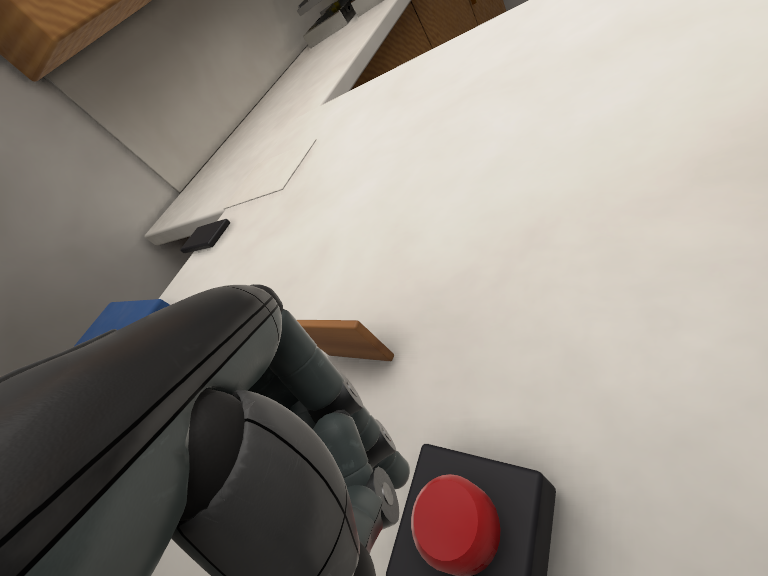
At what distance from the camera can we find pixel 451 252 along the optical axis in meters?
0.46

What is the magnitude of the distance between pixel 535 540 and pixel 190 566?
14.27 inches

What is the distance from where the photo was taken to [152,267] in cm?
152.1

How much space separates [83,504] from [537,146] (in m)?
0.55

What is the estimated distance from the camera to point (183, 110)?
1.63 metres

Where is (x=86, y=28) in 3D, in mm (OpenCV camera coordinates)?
(-914, -797, 1161)

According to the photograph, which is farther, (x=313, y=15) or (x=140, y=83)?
(x=313, y=15)

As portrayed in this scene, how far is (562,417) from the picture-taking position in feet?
0.94

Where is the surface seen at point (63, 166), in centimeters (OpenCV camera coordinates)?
(-111.4, -42.2, 131.5)

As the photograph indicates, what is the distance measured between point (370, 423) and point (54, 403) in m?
0.12

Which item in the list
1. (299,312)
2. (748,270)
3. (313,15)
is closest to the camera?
(748,270)

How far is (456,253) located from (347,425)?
0.34 metres

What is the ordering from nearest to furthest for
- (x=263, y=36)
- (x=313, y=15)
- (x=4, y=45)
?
(x=4, y=45) → (x=263, y=36) → (x=313, y=15)

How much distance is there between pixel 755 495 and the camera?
0.687ft

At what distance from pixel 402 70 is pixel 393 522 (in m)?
1.07

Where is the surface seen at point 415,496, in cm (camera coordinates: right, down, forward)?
(2.2, 14.8, 26.9)

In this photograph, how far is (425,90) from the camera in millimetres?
820

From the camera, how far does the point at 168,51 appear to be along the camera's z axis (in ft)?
5.21

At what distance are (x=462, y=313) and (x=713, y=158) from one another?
0.27 m

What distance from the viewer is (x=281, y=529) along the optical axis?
0.260ft

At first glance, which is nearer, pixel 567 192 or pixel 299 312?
pixel 567 192

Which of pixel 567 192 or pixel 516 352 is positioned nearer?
pixel 516 352

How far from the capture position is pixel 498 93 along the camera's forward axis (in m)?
0.64
